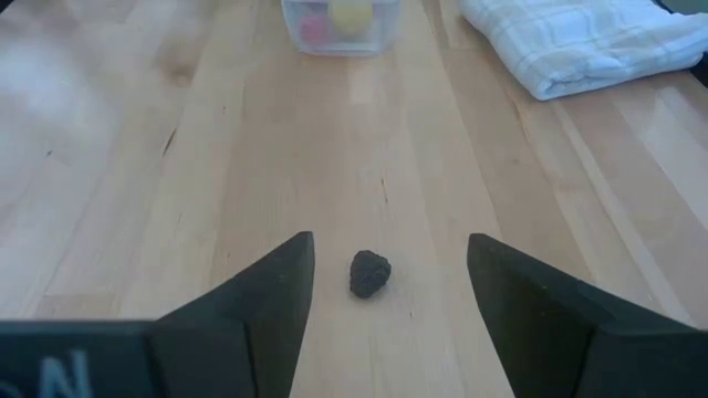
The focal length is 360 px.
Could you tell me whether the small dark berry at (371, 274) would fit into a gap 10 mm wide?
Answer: no
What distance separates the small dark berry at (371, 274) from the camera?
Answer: 21 cm
